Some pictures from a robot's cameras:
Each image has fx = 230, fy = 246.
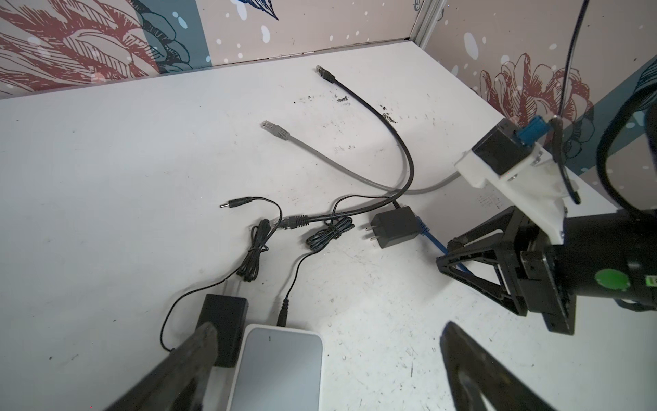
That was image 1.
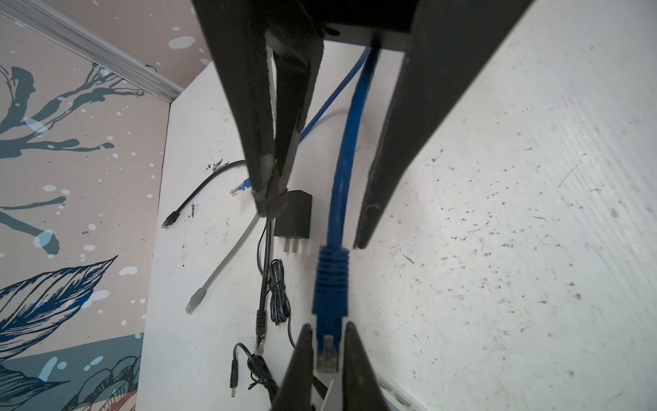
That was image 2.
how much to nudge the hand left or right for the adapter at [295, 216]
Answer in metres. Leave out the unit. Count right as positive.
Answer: -0.032
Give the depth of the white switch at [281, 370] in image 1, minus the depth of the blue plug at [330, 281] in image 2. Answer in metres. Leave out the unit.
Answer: 0.102
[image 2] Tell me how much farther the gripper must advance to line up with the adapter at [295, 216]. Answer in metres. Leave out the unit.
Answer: 0.159
